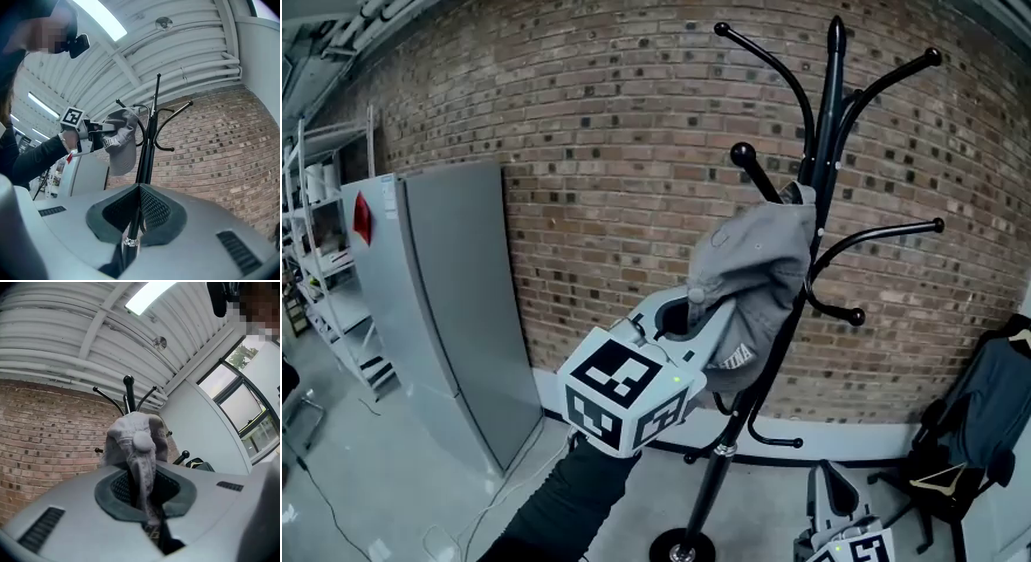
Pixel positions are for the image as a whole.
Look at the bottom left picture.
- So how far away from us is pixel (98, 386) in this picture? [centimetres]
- 108.8 cm.
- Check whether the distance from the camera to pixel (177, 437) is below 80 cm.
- No.
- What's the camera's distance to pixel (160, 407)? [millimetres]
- 1952 mm.
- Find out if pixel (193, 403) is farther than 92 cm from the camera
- Yes.
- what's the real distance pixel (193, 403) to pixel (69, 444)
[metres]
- 2.035 m.
